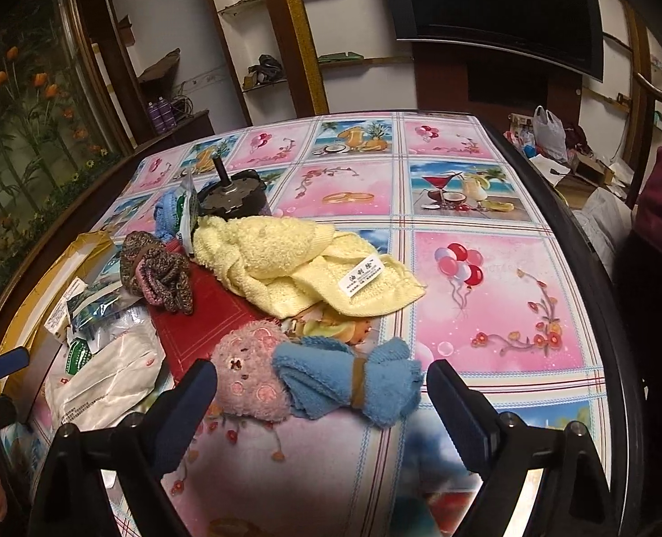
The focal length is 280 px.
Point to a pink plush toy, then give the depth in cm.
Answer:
(253,370), 13.3 cm

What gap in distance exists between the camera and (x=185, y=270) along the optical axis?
18.3 cm

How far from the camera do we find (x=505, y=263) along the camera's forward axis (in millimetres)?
186

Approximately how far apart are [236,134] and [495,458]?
0.59 metres

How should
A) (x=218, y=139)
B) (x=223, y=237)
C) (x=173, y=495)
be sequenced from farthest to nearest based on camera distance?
(x=218, y=139) → (x=223, y=237) → (x=173, y=495)

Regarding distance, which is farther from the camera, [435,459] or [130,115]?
[130,115]

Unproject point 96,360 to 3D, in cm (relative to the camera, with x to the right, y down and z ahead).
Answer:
(-17.0, 6.4, 13.9)

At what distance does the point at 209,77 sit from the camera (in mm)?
1270

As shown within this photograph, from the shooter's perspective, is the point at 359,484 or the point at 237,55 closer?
the point at 359,484

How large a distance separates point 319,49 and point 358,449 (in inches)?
62.45

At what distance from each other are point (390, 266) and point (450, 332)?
0.209 feet

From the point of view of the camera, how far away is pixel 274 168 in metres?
0.37

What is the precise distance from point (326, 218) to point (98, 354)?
231mm

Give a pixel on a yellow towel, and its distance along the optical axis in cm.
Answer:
(279, 259), 17.8 cm

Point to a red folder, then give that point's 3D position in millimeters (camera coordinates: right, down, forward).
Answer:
(203, 317), at (-87, 33, 172)

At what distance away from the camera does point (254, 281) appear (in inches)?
6.68

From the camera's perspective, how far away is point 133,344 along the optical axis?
163mm

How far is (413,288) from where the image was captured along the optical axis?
182 mm

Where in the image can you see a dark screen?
[505, 15]

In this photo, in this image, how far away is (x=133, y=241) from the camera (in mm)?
166

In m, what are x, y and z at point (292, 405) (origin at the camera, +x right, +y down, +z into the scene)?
(-0.020, 0.073, 0.134)
